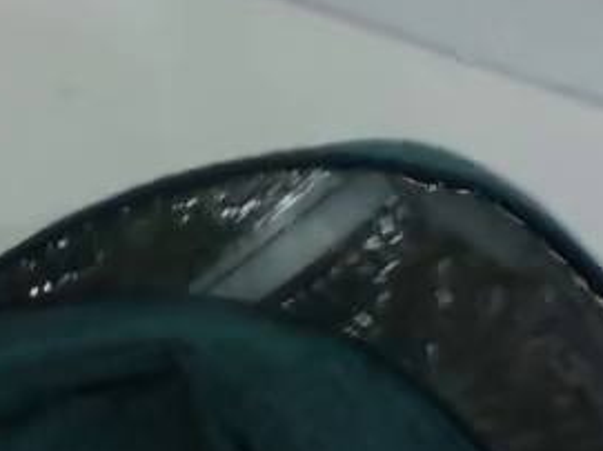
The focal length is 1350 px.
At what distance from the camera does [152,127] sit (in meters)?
0.457

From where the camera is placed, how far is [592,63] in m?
0.703

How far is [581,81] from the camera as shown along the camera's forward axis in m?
0.724

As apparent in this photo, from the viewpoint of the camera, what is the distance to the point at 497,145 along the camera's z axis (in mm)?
656

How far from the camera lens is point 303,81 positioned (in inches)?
21.42

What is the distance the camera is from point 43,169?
0.407 meters

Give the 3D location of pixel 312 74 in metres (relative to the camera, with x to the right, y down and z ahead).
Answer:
(0.004, -0.061, 0.551)

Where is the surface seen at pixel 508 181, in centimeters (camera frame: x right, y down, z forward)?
(9.6, -2.0, 64.9)

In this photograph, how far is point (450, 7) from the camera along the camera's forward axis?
605 millimetres

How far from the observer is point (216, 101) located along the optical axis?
0.492 metres

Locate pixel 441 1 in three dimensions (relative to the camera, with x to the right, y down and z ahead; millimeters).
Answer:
(59, -96, 596)

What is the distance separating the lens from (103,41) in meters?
0.455
